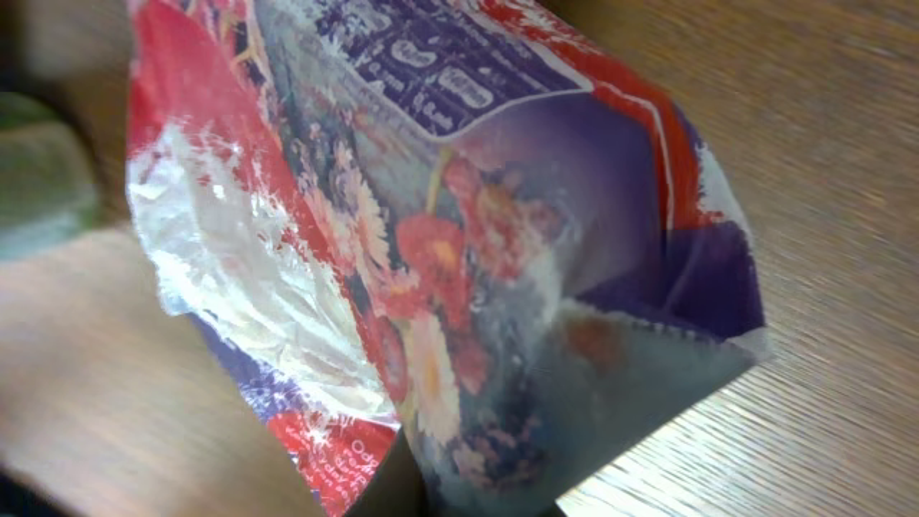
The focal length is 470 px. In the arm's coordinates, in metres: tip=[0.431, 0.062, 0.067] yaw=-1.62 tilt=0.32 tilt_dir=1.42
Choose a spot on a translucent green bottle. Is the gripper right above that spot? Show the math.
Translucent green bottle: at (49, 194)
Where the gripper would land: (524, 280)
Gap right in the image ≈ -0.196 m
Gap up in the image ≈ 0.017 m
Image right, in the arm's axes = (cos(yaw), sin(yaw)) = (cos(-1.62), sin(-1.62)) = (-0.049, -0.999)
Image up, in the arm's axes = (-sin(yaw), cos(yaw)) = (0.999, -0.049)
Move = gap right × image right + gap up × image up = -0.196 × (-0.049, -0.999) + 0.017 × (0.999, -0.049) = (0.027, 0.195) m
Target = tip + move = (0.431, 0.062) + (0.027, 0.195) = (0.458, 0.257) m
Distance to move = √(0.027² + 0.195²) = 0.197 m
Lined up (within 0.02 m)? 0.197 ≥ 0.02, so no
